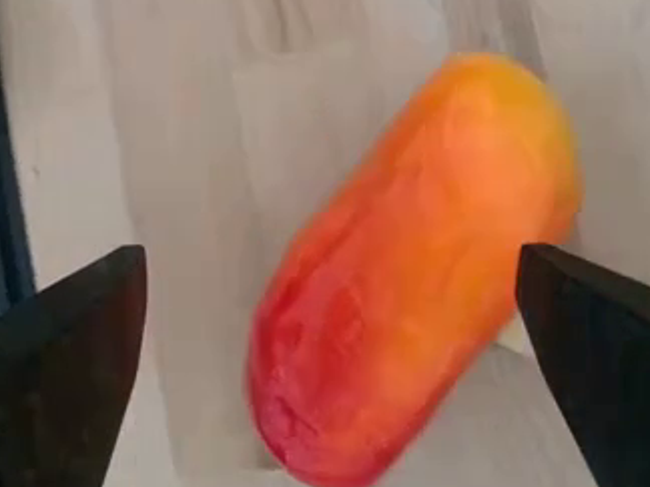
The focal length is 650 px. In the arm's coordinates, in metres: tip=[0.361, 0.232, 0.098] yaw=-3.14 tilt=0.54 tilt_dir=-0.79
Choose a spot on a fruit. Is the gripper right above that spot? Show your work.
Fruit: pixel (388, 303)
Going straight down, the gripper lands at: (386, 243)
Gap right in the image ≈ 0.001 m
Gap up in the image ≈ -0.014 m
Image right, in the arm's axes = (cos(yaw), sin(yaw)) = (cos(-3.14), sin(-3.14)) = (-1.000, -0.002)
Image up, in the arm's axes = (-sin(yaw), cos(yaw)) = (0.002, -1.000)
Move = gap right × image right + gap up × image up = 0.001 × (-1.000, -0.002) + (-0.014) × (0.002, -1.000) = (-0.001, 0.014) m
Goal = tip + move = (0.361, 0.232) + (-0.001, 0.014) = (0.360, 0.246) m
Length of the move = √((-0.001)² + 0.014²) = 0.014 m
Lined up (within 0.02 m)? 0.014 < 0.02, so yes
